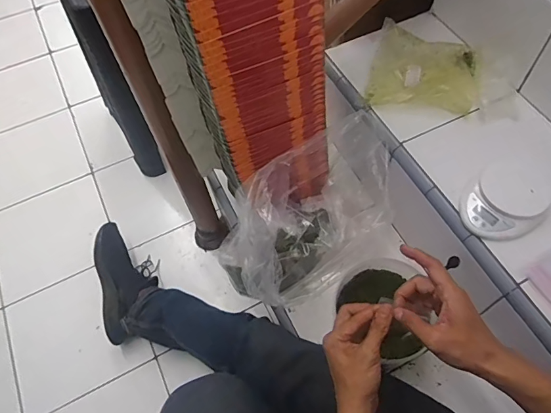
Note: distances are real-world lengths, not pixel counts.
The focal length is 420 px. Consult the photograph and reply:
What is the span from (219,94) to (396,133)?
0.333 m

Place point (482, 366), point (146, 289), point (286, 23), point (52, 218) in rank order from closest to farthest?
point (482, 366), point (286, 23), point (146, 289), point (52, 218)

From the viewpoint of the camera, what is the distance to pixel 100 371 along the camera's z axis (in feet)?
3.242

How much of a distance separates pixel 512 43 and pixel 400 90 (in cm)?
21.6

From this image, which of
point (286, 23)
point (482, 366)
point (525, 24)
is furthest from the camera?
point (525, 24)

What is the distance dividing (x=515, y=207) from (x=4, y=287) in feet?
3.925

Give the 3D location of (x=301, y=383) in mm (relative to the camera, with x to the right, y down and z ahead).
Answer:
(41, 275, 641)

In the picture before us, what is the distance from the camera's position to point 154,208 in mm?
1219

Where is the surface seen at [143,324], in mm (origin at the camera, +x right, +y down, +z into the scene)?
(-290, 260, 944)

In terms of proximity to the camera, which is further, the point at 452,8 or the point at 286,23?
the point at 452,8

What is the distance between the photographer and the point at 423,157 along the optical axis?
69.5 cm

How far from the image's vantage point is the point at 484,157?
0.654 meters

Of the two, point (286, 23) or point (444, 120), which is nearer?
point (286, 23)

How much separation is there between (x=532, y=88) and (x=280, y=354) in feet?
2.111

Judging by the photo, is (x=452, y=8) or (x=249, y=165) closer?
(x=249, y=165)

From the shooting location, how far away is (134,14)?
56.2 cm

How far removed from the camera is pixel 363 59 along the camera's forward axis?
0.810 m

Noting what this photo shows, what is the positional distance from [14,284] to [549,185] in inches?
48.60

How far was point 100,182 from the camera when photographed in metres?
1.257

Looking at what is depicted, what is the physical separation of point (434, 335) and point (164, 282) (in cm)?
76.7

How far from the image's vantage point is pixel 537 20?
0.660 meters

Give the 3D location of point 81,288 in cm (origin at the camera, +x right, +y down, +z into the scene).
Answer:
(-48.7, 20.8, 109.2)

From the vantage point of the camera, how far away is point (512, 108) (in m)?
0.736
